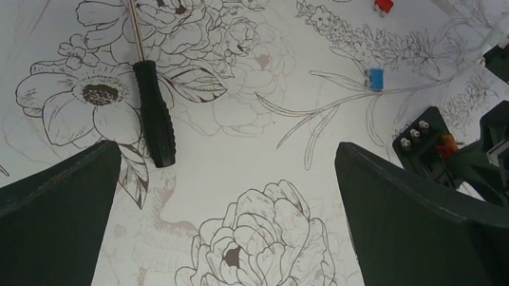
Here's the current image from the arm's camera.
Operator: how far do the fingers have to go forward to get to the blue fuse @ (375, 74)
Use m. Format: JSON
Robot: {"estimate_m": 0.161}
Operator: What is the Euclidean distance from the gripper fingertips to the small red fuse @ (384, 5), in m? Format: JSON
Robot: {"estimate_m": 0.284}
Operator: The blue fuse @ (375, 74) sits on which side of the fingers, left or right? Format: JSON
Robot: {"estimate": "right"}
